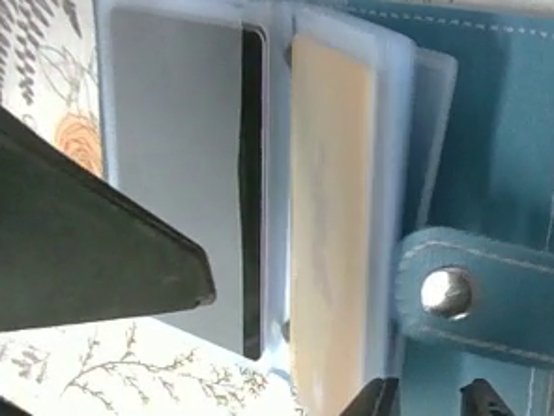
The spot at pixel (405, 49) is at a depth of 145 millimetres.
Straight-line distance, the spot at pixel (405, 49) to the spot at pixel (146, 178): 110 millimetres.
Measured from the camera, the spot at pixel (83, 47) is 274 millimetres away.
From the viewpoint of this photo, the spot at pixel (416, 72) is 153 millimetres away.
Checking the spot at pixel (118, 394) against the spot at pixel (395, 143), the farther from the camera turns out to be the spot at pixel (118, 394).
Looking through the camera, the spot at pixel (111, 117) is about 244 millimetres away.
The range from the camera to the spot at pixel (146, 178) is 236 millimetres.
